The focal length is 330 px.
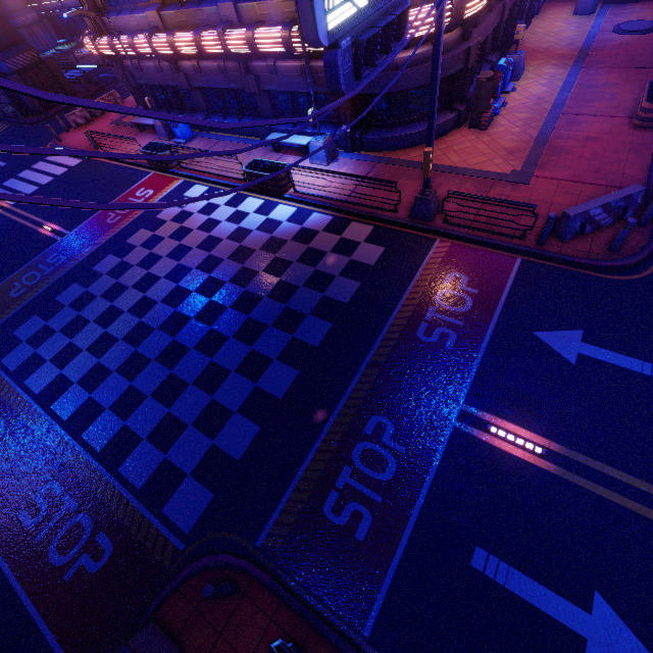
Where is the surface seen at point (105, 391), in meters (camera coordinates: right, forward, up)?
(-6.78, 10.02, -1.99)

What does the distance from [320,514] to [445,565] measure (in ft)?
8.49

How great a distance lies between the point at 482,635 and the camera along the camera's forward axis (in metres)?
5.62

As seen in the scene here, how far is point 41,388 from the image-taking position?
34.5 ft

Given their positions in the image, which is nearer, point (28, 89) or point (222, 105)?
point (28, 89)

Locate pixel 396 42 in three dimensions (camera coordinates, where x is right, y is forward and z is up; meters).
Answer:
(1.34, 6.25, 5.44)

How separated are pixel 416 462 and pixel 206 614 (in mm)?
5114

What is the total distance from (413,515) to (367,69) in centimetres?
858

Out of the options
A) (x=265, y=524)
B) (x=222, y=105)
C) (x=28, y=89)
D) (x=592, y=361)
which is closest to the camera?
(x=28, y=89)

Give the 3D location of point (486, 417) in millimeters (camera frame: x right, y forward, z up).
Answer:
(3756, 7680, -2148)

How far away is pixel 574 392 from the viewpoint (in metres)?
7.68

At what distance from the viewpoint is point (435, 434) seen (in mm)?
7664

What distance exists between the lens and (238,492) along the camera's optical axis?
7.66 metres

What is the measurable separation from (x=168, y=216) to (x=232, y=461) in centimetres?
1218

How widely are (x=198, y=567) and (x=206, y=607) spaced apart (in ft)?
2.29

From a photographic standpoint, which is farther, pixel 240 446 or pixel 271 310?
pixel 271 310

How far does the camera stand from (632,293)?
29.2ft

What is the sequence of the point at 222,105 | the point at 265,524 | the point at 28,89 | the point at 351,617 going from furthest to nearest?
the point at 222,105 > the point at 265,524 > the point at 351,617 > the point at 28,89

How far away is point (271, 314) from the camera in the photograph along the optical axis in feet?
35.0

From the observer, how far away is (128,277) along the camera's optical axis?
13.1 m

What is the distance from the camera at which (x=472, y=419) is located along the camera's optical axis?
25.3ft

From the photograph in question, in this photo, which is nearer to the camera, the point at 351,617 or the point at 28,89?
the point at 28,89

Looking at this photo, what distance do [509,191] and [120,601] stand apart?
16126 millimetres
